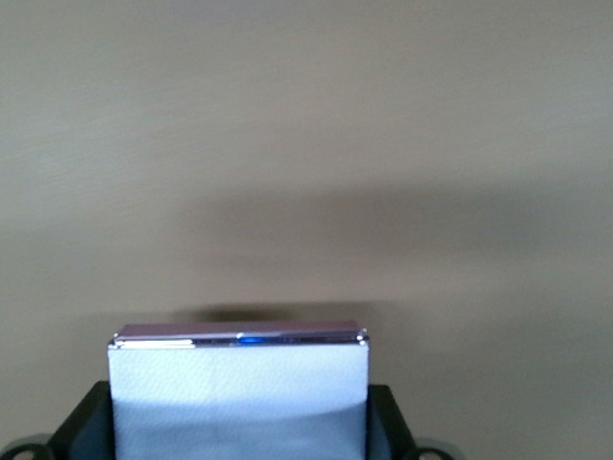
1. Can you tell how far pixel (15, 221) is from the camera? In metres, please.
Depth: 0.178 m.
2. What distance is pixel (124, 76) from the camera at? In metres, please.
That's 0.174 m.
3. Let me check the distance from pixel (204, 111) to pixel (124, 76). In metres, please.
Around 0.032 m.
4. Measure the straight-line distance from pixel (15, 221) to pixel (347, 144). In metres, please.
Around 0.130 m, point to point.
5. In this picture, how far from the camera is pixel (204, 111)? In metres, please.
I'd say 0.176 m.
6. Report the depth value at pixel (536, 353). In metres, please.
0.190 m or so.
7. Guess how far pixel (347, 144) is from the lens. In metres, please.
0.179 m.
